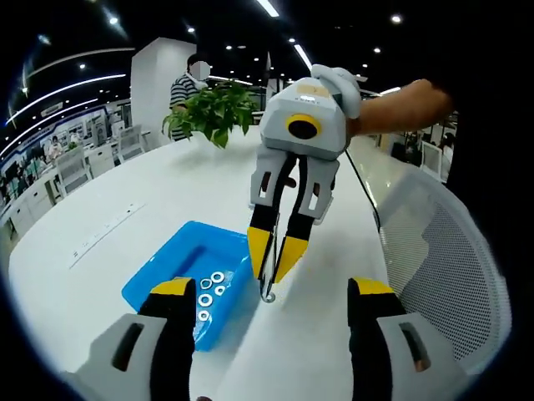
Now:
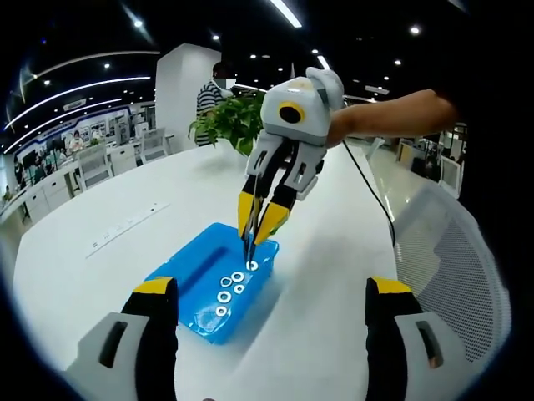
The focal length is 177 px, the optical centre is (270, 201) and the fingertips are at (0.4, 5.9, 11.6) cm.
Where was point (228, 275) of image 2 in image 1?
[207, 276]
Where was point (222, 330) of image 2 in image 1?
[206, 336]
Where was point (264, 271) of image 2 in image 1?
[244, 270]
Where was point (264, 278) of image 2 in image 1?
[245, 278]
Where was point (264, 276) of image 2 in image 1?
[246, 276]
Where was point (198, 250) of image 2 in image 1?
[175, 251]
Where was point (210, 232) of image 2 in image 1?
[186, 231]
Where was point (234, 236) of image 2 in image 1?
[210, 234]
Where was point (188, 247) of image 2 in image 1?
[164, 249]
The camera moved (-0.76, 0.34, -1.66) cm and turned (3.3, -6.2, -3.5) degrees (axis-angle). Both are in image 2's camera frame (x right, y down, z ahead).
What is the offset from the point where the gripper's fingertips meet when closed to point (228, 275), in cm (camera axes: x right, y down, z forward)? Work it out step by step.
In image 1: (207, 276)
Lens distortion: too large to triangulate
Depth ≈ 25.4 cm
Right of the camera ≈ -6.7 cm
Down from the camera ≈ 11.5 cm
From the fingertips = (right, down, depth) - fingertips = (-6.7, 11.5, 25.4) - (0.4, 5.9, 11.6) = (-7.1, 5.6, 13.8) cm
Between the fingers? no
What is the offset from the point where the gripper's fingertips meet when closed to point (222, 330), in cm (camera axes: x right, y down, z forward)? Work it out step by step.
In image 1: (206, 336)
Lens distortion: too large to triangulate
Depth ≈ 14.1 cm
Right of the camera ≈ -5.0 cm
Down from the camera ≈ 13.2 cm
From the fingertips = (right, down, depth) - fingertips = (-5.0, 13.2, 14.1) - (0.4, 5.9, 11.6) = (-5.4, 7.3, 2.5) cm
Between the fingers? no
